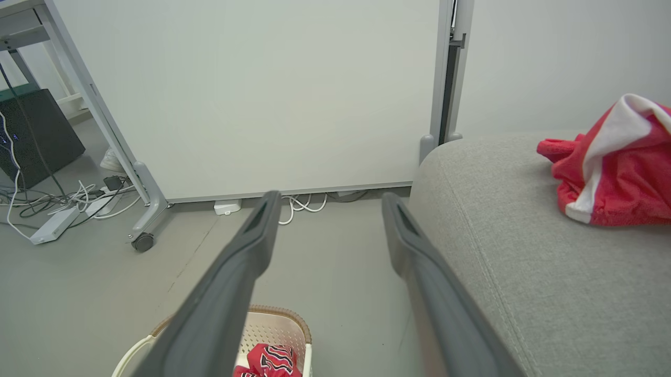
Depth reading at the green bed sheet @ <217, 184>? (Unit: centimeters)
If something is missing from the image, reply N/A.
N/A
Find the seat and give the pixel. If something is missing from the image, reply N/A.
<524, 251>
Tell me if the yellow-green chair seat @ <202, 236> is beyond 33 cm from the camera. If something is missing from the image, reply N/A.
N/A
